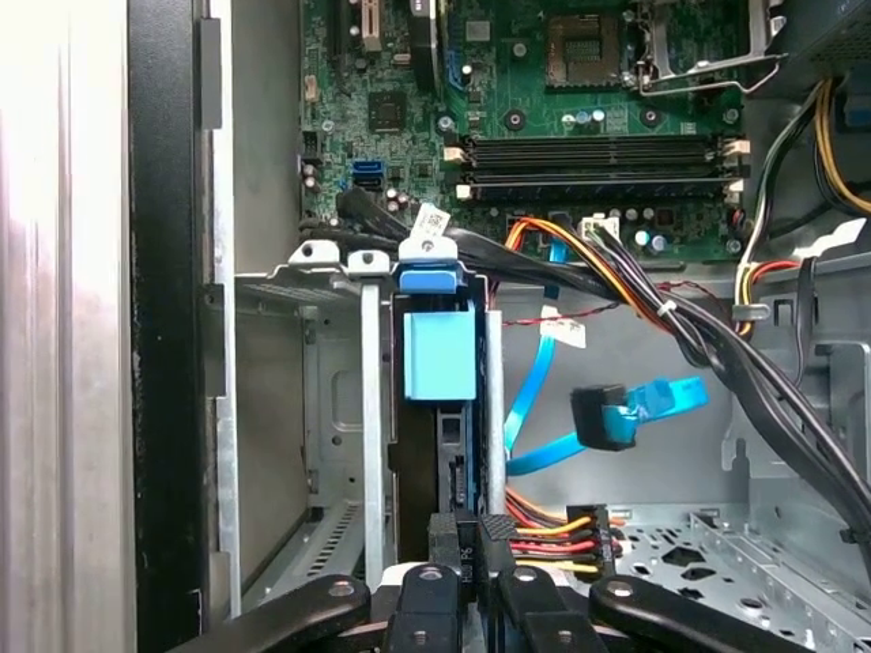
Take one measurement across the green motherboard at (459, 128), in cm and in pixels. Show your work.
Physical size ≈ 24.0 cm
Edge pixels: (303, 127), (740, 132)
Apparent size = √((740 − 303)² + (132 − 127)²) = 437 px
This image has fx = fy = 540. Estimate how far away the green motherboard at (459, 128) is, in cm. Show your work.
Distance from the camera = focal length × physical size / apparent size = 540 × 24.0 / 437 = 29.7 cm
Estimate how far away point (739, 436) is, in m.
0.252
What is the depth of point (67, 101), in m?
0.330
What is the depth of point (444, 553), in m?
0.134
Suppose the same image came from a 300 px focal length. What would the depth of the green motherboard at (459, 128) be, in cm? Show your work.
Distance from the camera = focal length × physical size / apparent size = 300 × 24.0 / 437 = 16.5 cm
